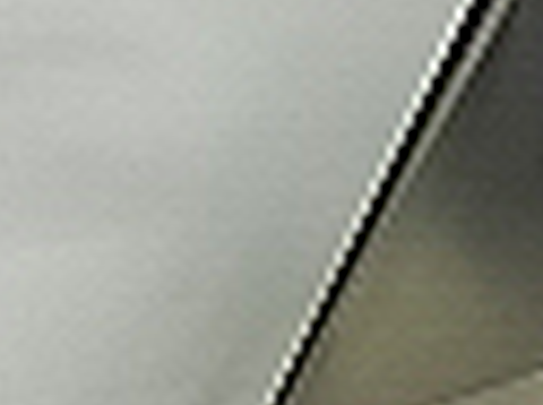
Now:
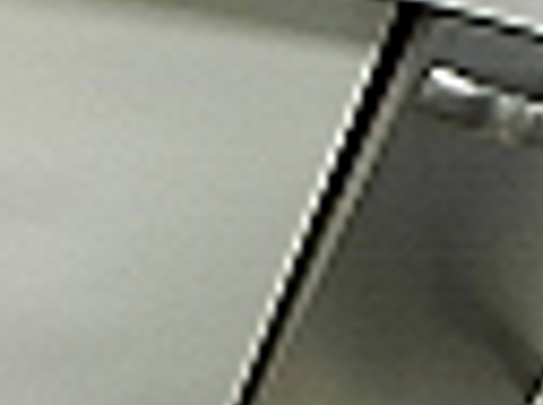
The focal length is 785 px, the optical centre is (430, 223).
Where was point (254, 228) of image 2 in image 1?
[377, 91]
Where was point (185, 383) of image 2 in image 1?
[307, 225]
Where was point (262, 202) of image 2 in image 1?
[386, 67]
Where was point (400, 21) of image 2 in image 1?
out of view
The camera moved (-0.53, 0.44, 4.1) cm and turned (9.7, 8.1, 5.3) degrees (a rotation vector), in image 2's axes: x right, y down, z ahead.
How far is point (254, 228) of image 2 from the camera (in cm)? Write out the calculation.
In image 1: (377, 91)
Lens distortion: small
Corrected for the turn = (377, 91) rotated by (-9.7, -8.1, -5.3) degrees = (259, 234)
Disparity in y = 234 - 228 = 6 px, too small to triangulate
Depth by eye ≈ 50.8 cm
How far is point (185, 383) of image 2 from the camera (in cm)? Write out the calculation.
In image 1: (307, 225)
Lens distortion: small
Corrected for the turn = (307, 225) rotated by (-9.7, -8.1, -5.3) degrees = (194, 379)
Disparity in x = 194 - 185 = 9 px, too small to triangulate
Depth by eye ≈ 55.6 cm
